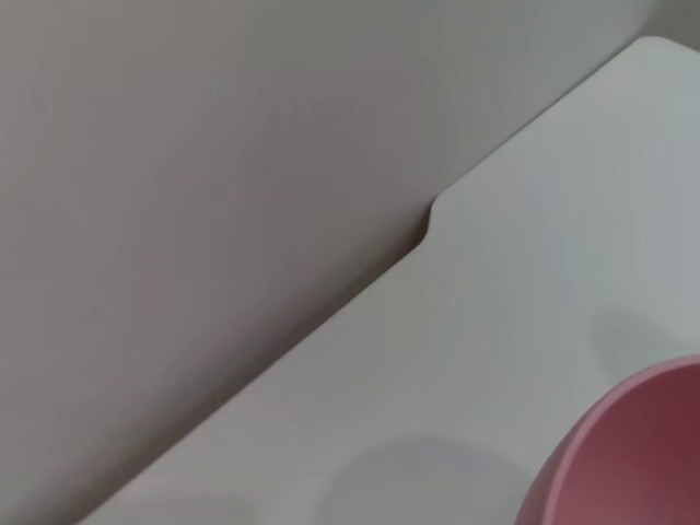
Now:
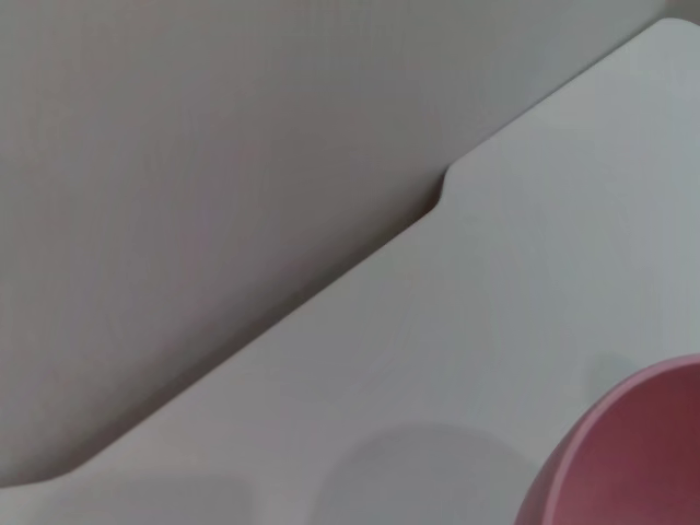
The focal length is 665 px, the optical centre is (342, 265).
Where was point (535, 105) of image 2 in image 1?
[519, 131]
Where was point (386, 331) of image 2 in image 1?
[378, 372]
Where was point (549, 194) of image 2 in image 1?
[536, 222]
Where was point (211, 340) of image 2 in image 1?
[204, 388]
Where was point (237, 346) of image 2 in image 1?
[232, 391]
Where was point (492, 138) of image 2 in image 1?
[477, 167]
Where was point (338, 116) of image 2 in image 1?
[319, 164]
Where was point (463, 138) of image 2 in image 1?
[448, 170]
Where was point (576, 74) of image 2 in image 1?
[559, 98]
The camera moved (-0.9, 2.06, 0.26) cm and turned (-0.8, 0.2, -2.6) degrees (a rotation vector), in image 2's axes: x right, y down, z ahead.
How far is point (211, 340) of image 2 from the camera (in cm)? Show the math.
Same point in image 1: (204, 388)
Lens distortion: small
With the camera's turn undone = (204, 388) rotated by (0.8, -0.2, 2.6) degrees = (197, 372)
Shift in y = 372 - 340 = 32 px
Pixels from centre = 372 - 265 = 107 px
Depth = (focal length * move down - pixels from centre * move ahead) / shift = (665 * 2.06 - 107 * 0.26) / 32 = (1369.9 - 27.82) / 32 = 1342.08 / 32 = 41.9 cm
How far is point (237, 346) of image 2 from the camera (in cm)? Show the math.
Same point in image 1: (232, 391)
Lens distortion: small
With the camera's turn undone = (232, 391) rotated by (0.8, -0.2, 2.6) degrees = (225, 376)
Shift in y = 376 - 346 = 30 px
Pixels from centre = 376 - 265 = 111 px
Depth = (focal length * move down - pixels from centre * move ahead) / shift = (665 * 2.06 - 111 * 0.26) / 30 = (1369.9 - 28.86) / 30 = 1341.04 / 30 = 44.7 cm
